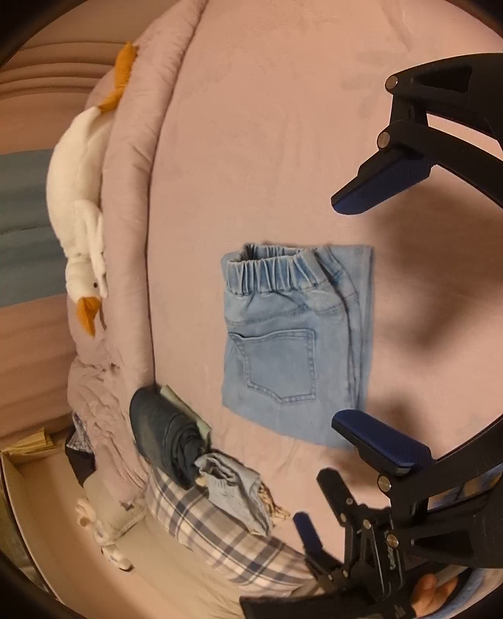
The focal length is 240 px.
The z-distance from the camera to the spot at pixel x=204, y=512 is 45 centimeters.
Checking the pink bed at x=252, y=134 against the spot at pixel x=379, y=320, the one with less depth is the spot at pixel x=379, y=320.
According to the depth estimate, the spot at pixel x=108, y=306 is 52 centimeters from the camera.
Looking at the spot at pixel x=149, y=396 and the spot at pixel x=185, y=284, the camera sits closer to the spot at pixel x=185, y=284.
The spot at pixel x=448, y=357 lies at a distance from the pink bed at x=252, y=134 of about 32 centimeters.
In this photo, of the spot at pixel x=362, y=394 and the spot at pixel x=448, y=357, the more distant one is the spot at pixel x=362, y=394.
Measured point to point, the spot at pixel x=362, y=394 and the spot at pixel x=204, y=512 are 56 centimeters apart.
